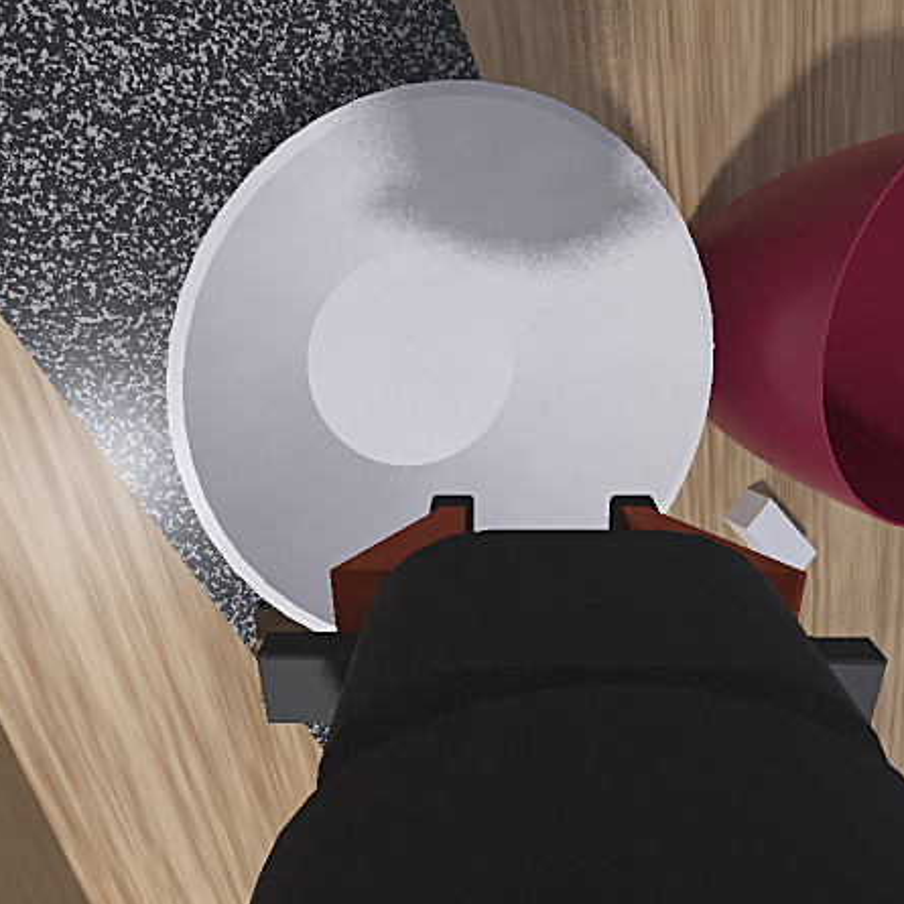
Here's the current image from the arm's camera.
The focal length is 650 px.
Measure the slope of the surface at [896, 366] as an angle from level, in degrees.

77

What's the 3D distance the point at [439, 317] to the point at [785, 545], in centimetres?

27.4

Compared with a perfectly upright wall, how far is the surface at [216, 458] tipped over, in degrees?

28

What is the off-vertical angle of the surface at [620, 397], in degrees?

30

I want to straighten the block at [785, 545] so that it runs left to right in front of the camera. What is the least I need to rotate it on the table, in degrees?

43

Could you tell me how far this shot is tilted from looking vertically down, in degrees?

25

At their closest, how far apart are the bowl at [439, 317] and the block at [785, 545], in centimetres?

14.4

